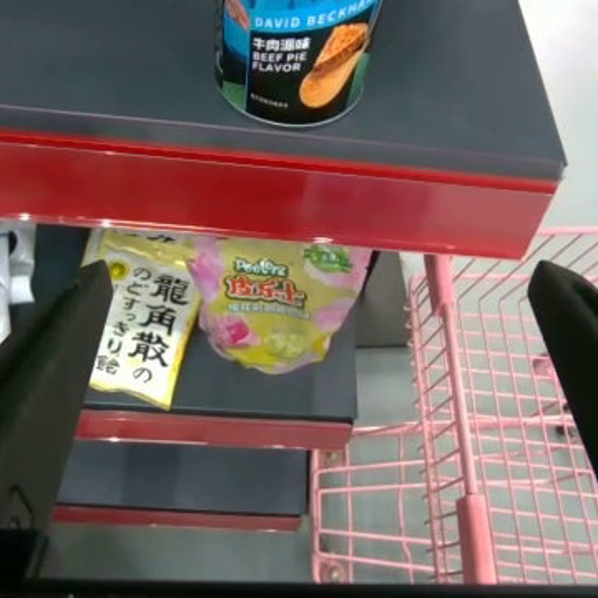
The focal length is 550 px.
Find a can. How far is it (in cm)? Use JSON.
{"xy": [289, 42], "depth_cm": 19.4}
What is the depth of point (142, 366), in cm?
58.9
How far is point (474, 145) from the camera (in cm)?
23.2
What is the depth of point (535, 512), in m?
1.005
